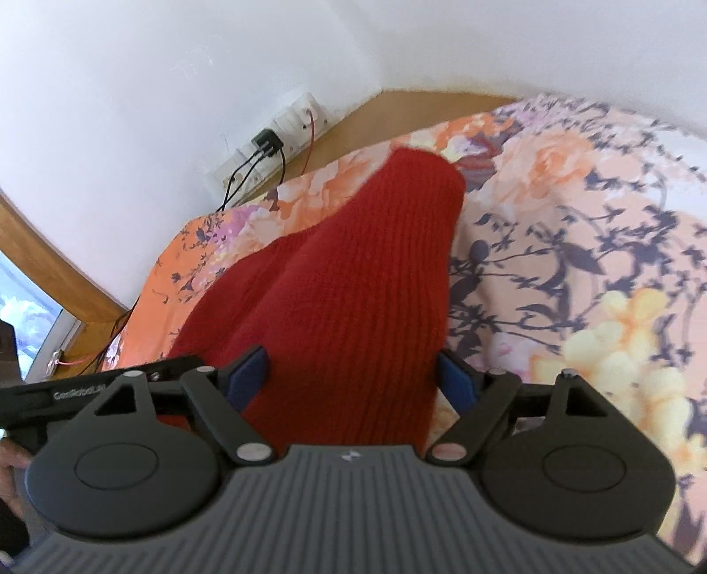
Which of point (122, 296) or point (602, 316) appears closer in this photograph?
point (602, 316)

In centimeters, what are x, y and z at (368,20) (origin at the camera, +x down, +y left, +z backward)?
(-49.0, -3.0, -49.4)

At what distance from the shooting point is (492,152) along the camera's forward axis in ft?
1.11

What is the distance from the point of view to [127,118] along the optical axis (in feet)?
1.53

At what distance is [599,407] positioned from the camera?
65 mm

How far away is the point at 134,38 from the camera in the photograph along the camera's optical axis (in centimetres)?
39.1

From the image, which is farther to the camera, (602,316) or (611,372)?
(602,316)

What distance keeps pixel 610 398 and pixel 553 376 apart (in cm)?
4.3

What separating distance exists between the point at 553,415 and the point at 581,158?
0.29 m

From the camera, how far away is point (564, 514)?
0.03m

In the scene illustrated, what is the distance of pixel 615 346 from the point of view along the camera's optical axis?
0.521 ft

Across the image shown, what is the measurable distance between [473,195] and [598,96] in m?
0.22

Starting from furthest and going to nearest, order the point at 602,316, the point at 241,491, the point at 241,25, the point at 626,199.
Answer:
the point at 241,25 → the point at 626,199 → the point at 602,316 → the point at 241,491

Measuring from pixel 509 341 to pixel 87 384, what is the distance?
0.27 metres

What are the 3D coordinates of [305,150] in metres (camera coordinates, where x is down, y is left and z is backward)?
(-0.265, 0.098, -0.658)

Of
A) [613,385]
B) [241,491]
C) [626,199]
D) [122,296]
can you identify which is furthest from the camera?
[122,296]

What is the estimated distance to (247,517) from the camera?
0.127ft

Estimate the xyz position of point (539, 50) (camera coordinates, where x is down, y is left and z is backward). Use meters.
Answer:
(-0.283, -0.234, -0.292)

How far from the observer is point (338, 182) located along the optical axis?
17.87 inches

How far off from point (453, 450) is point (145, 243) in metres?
0.72

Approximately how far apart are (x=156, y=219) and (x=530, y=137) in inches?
26.27

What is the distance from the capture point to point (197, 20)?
436 mm

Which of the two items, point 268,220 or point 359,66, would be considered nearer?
point 268,220
